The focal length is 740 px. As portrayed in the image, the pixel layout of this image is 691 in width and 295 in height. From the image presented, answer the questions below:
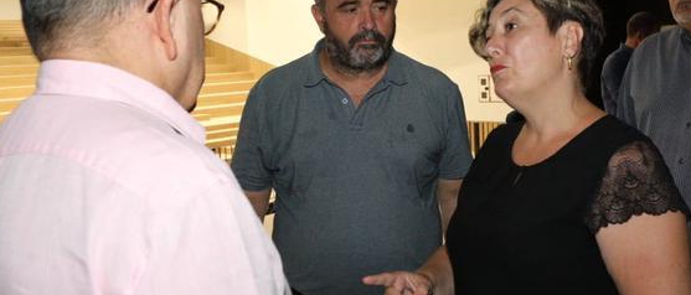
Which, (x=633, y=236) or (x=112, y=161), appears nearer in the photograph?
(x=112, y=161)

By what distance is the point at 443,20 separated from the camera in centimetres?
1170

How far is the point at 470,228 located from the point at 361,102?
0.75 metres

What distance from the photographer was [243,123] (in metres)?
2.24

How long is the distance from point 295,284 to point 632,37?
3.00m

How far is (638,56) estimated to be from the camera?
2463 mm

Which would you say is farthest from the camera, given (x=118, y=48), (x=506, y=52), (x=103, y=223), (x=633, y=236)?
(x=506, y=52)

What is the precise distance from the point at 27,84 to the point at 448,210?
1325 cm

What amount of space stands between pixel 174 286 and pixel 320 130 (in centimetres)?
131

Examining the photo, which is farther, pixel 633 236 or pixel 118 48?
pixel 633 236

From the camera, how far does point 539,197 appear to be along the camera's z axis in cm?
136

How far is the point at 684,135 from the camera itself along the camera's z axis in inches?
86.8

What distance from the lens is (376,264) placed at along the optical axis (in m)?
2.05

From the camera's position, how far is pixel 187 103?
1125 mm

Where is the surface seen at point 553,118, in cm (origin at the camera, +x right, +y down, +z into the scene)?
(42, -6, 147)

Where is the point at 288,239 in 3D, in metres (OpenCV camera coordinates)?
(-0.16, 0.26, 2.15)

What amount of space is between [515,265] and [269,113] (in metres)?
1.04

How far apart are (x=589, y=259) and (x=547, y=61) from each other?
408 mm

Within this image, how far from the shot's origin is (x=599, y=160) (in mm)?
1309

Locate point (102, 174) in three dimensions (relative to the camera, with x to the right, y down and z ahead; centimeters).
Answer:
(-27, 3, 85)

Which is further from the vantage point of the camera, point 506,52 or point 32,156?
point 506,52

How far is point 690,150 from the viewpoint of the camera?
2.17m

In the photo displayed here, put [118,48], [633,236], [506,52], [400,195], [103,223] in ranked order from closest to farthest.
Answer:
[103,223], [118,48], [633,236], [506,52], [400,195]
